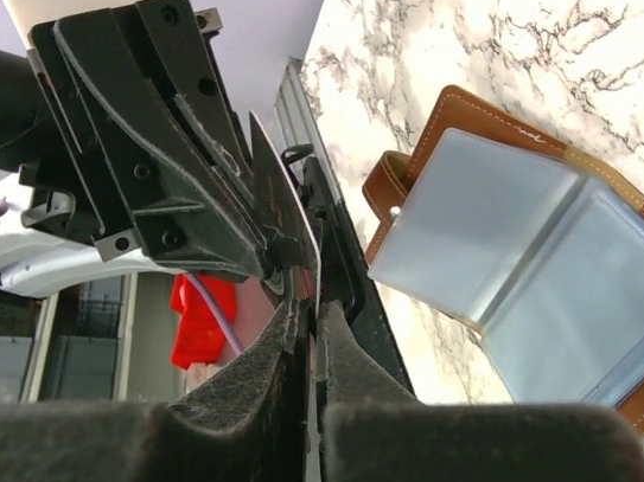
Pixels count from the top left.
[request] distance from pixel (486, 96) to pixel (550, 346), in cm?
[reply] 14.4 cm
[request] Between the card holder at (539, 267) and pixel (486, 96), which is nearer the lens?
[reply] The card holder at (539, 267)
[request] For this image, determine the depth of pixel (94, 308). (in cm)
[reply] 230.3 cm
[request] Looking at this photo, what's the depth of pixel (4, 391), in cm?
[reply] 200.9 cm
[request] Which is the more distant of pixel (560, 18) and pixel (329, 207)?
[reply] Pixel (329, 207)
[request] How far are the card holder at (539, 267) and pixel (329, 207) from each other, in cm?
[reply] 26.4 cm
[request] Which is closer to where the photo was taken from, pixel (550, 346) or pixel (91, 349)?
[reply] Pixel (550, 346)
